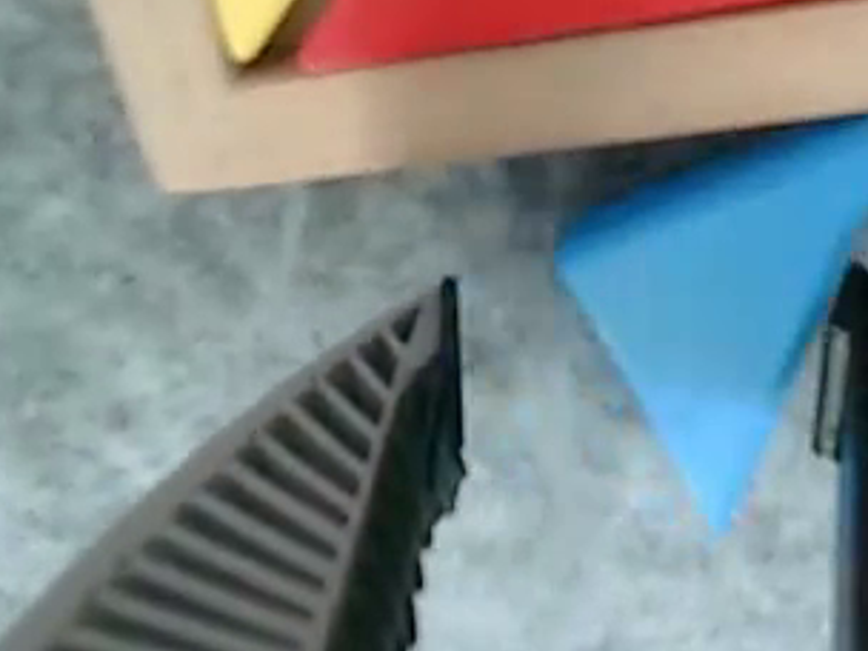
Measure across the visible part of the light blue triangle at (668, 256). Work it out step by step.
Physical span ≈ 2.4 cm
Edges: (583, 217), (814, 322)
Apparent span = √((814 - 583)² + (322 - 217)²) = 254 px
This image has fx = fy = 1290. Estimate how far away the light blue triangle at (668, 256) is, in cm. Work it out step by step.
Distance = focal length × physical span / apparent span = 1290 × 2.4 / 254 = 12.2 cm
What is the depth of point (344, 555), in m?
0.093
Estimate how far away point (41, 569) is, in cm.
15.3
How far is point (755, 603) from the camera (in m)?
0.149
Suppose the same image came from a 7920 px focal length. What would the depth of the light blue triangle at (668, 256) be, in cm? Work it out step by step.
Distance = focal length × physical span / apparent span = 7920 × 2.4 / 254 = 74.8 cm
